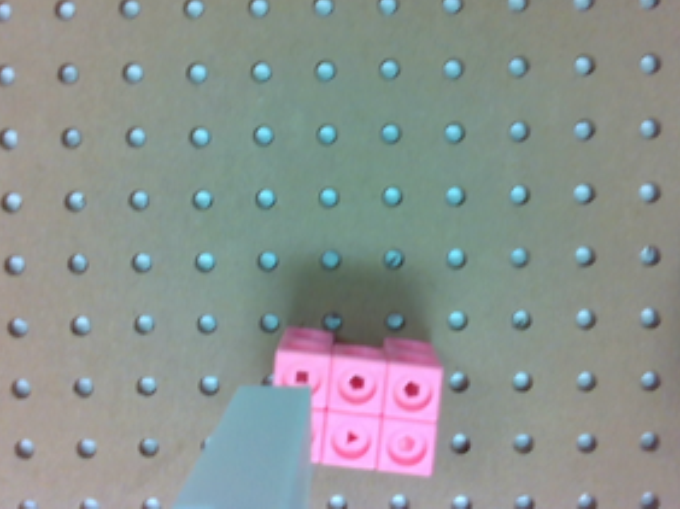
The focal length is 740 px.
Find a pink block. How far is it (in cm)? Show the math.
Location: (350, 437)
Edge pixels: (323, 438), (376, 443)
Size in pixels = sqrt((376 - 323)**2 + (443 - 438)**2) = 53 px
Physical size ~ 1.9 cm
Depth = focal length * physical size / size in pixels = 740 * 1.9 / 53 = 26.5 cm
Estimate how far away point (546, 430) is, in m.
0.300
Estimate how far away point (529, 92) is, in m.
0.292
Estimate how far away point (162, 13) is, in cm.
29.1
